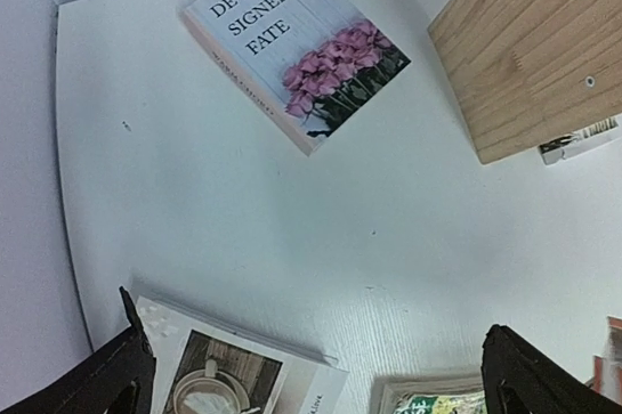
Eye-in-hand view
Does the extended centerline of the gripper come within 1.2 inches of the pink-flower book located at (290, 40)? Yes or no?
No
gripper has to go right for the coffee book located at (224, 380)? Yes or no?
No
How far must I push the gripper forward so the fingertips line up with the pink-flower book located at (290, 40)? Round it.
Roughly 14 inches
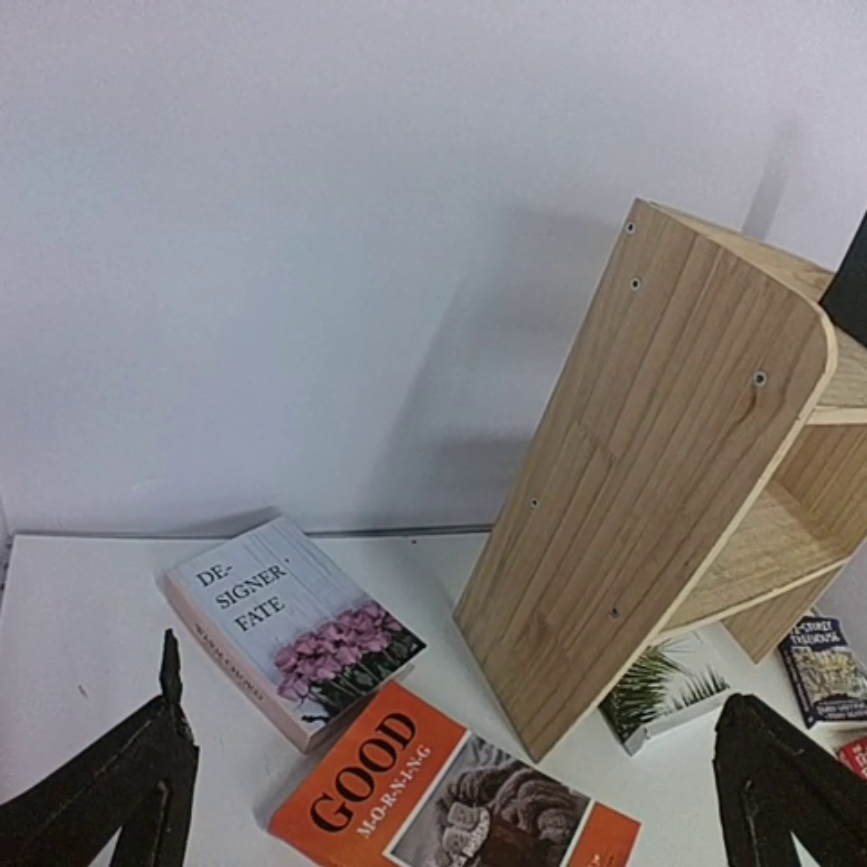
gripper has to go right for the orange GOOD book? Yes or no?
No
How far must I push the gripper forward so the fingertips line up with the orange GOOD book? Round it.
Roughly 8 inches
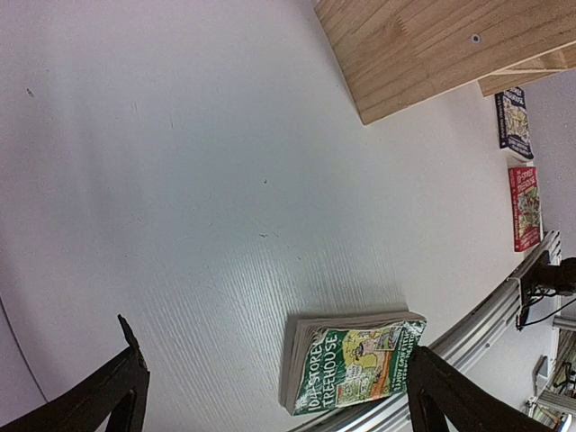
gripper has to go right for the cover located at (355, 366)? Yes or no?
Yes
How far must I push the gripper forward so the fingertips line up with the cover located at (355, 366)? Round it.
Roughly 7 inches
